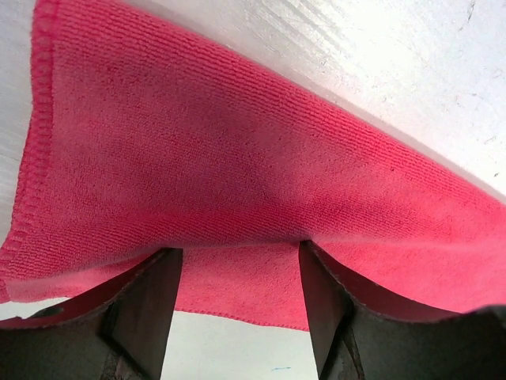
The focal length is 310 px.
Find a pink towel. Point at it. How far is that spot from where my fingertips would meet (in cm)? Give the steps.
Where the fingertips would meet: pixel (241, 243), depth ≈ 14.8 cm
Pink towel: pixel (168, 142), depth ≈ 11.4 cm
Ahead = object depth − fingertip depth = 11.4 − 14.8 = -3.4 cm
Right of the fingertips ≈ -2.5 cm
Down from the fingertips ≈ -4.3 cm
Distance = √(ahead² + right² + down²) = √((-3.4)² + (-2.5)² + (-4.3)²) = 6.0 cm
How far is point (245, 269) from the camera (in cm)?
15.9
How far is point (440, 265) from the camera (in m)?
0.183
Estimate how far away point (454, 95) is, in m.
0.125
